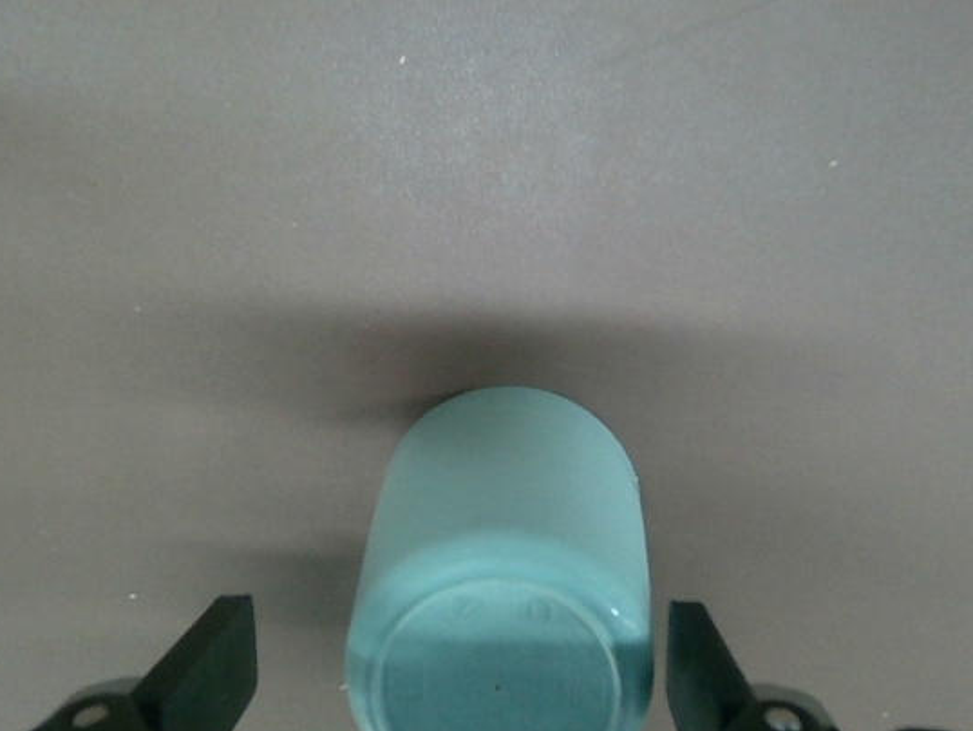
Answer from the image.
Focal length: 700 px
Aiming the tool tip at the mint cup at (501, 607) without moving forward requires 8 mm right and 23 mm up.
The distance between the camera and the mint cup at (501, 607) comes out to 119 mm.
